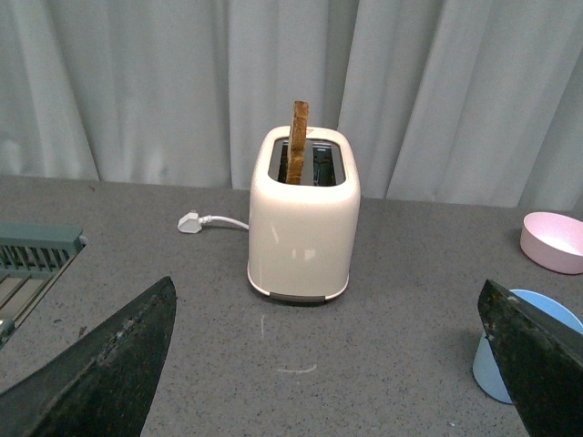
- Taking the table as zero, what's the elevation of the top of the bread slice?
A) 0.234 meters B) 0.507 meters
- A
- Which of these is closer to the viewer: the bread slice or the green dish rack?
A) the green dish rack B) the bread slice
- B
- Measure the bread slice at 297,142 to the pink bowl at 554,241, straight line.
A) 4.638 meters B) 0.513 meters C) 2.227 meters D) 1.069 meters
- B
